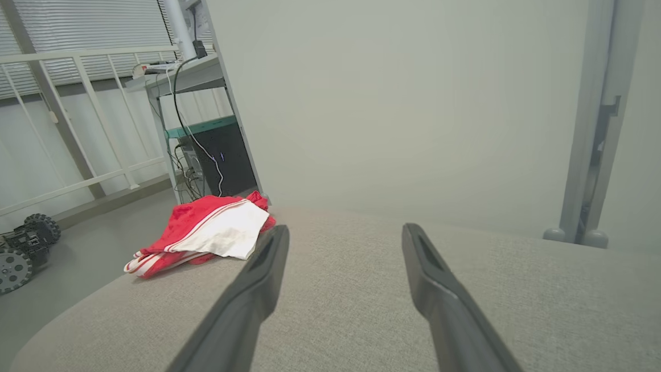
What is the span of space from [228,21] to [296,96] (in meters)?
0.328

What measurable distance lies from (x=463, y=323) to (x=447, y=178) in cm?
65.1

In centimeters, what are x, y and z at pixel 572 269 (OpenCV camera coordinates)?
(25.7, 8.8, 27.6)

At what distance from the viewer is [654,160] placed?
438 millimetres

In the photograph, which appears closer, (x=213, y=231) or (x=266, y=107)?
(x=213, y=231)

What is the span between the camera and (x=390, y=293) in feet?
0.931

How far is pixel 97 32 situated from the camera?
2296 mm

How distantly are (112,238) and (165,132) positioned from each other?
2.659 feet

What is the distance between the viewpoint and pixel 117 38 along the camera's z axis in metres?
2.397

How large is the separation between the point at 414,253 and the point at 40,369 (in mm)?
461

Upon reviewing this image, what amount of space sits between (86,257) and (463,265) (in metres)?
2.159

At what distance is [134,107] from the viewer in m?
2.545

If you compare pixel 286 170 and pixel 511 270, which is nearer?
pixel 511 270

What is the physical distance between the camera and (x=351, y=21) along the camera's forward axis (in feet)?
2.213

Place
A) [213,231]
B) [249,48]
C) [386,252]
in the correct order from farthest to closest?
[249,48], [213,231], [386,252]

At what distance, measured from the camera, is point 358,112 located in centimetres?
74.7

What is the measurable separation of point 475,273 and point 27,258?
2.383 meters

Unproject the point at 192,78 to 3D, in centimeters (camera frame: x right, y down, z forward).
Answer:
(-59.5, -46.1, 126.8)

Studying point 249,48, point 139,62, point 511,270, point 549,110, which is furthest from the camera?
point 139,62

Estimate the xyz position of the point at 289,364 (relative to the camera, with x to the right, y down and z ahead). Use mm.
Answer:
(-35, 154, 230)

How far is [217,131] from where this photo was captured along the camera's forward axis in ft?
6.386

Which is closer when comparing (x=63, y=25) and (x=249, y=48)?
(x=249, y=48)

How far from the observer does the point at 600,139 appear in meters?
0.478
